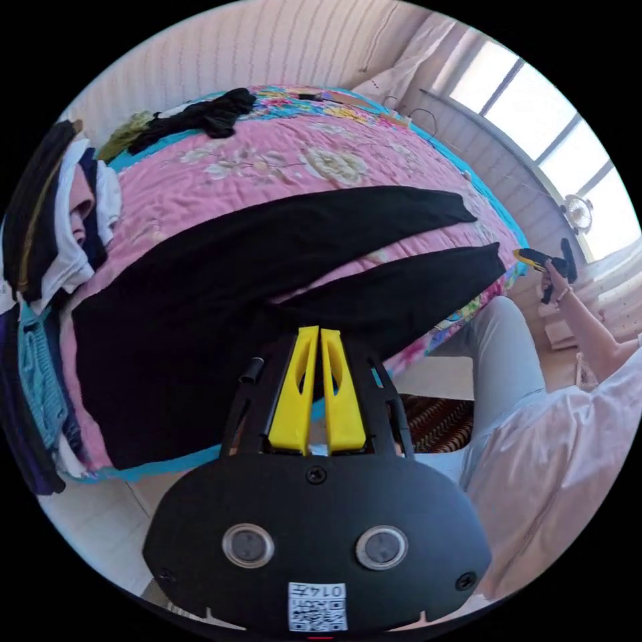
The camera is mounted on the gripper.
**Going by depth from the camera, is point (375, 336) the nearer one relative to point (258, 190)? (Y/N)**
Y

**I'd like the distance from the camera to point (401, 357). Give it in centimetres. Number only.**
35.2

**Range to point (311, 271), in centimetres? Number only.**
29.4

**Of point (217, 223) and point (174, 293), which lies nearer to the camera?**
point (174, 293)

